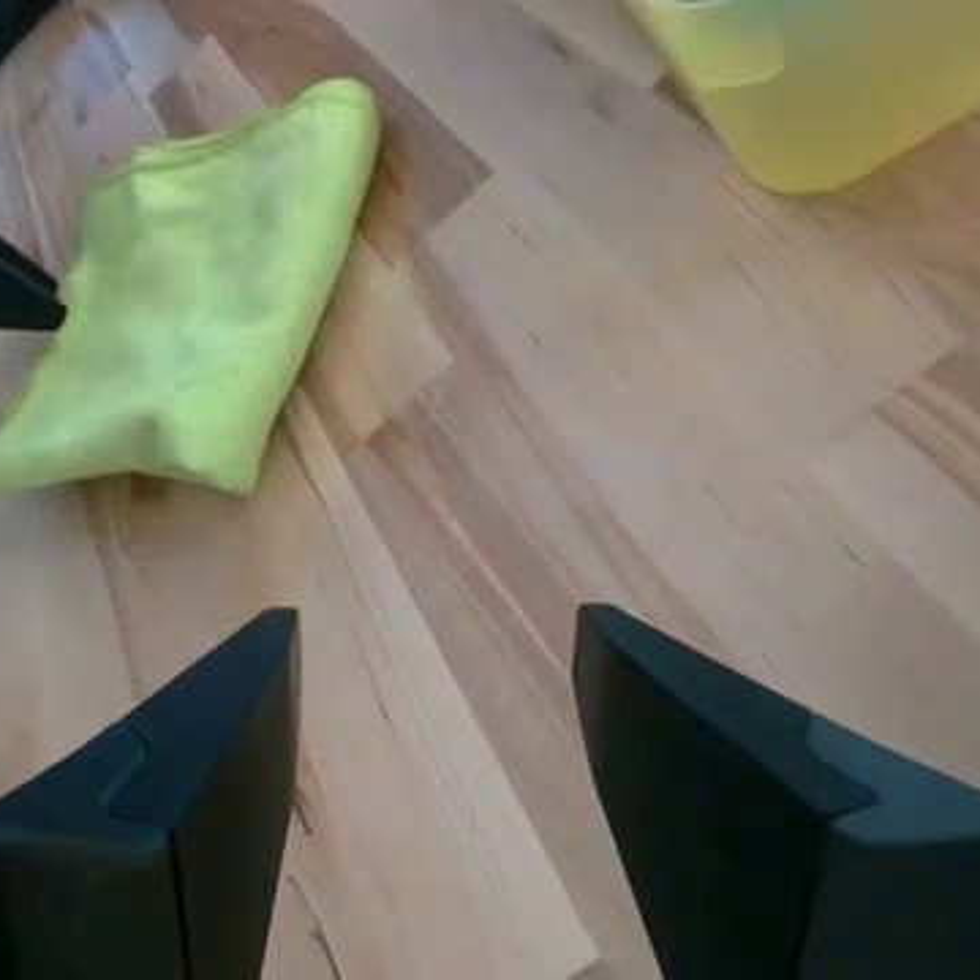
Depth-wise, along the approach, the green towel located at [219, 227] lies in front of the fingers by 236 mm.
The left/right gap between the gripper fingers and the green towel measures 63 mm left.
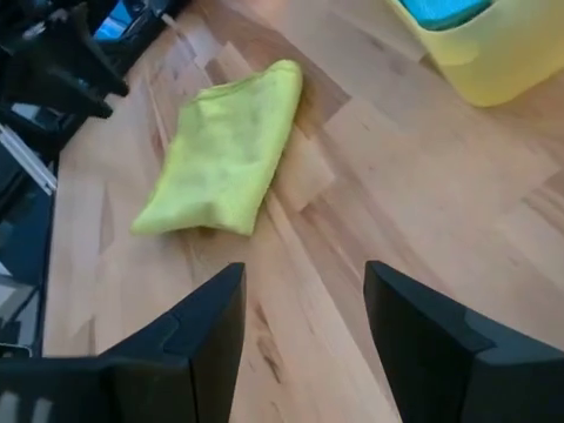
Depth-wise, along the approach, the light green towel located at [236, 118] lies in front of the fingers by 243 mm.
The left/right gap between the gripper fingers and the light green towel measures 42 mm left.
